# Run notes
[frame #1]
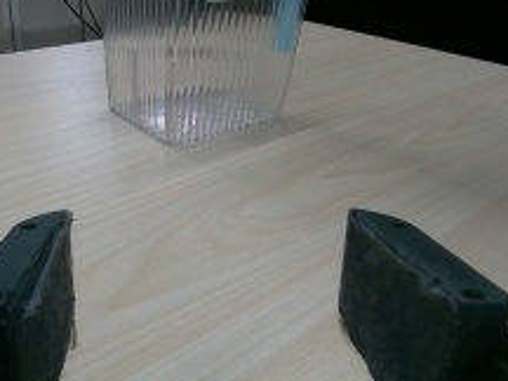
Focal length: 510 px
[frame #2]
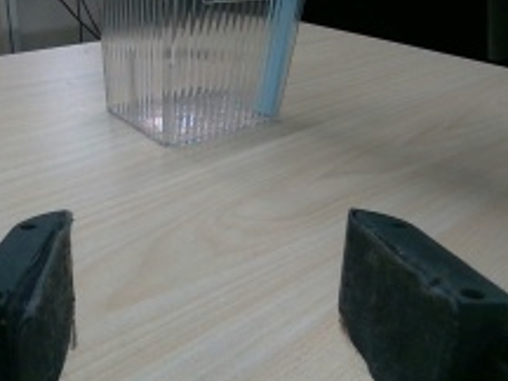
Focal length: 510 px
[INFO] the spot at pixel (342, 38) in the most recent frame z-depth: 630 millimetres
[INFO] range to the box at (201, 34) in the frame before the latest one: 285 millimetres
